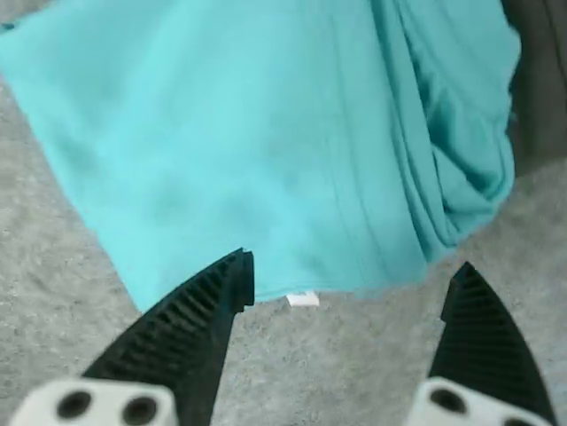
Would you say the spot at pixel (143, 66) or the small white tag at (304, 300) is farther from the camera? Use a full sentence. Between the spot at pixel (143, 66) and the small white tag at (304, 300), the one lying at greater depth is the small white tag at (304, 300).
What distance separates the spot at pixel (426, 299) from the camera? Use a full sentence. The camera's distance to the spot at pixel (426, 299) comes out to 213 mm.
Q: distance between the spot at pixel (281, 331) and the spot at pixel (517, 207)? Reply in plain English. Straight-line distance, the spot at pixel (281, 331) to the spot at pixel (517, 207): 137 mm.
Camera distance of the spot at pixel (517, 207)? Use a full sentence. By my estimate, the spot at pixel (517, 207) is 187 mm from the camera.
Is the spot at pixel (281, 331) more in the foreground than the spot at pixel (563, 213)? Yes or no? No.
